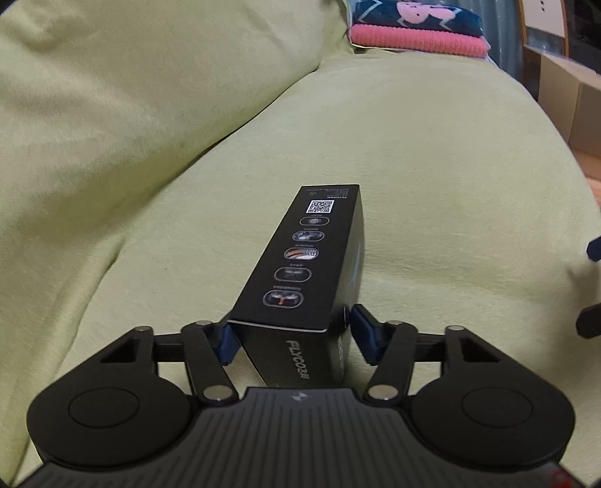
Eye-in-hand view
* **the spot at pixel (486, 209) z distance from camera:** 23 cm
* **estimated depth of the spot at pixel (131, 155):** 32 cm
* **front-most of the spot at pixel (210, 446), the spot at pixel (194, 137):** the spot at pixel (210, 446)
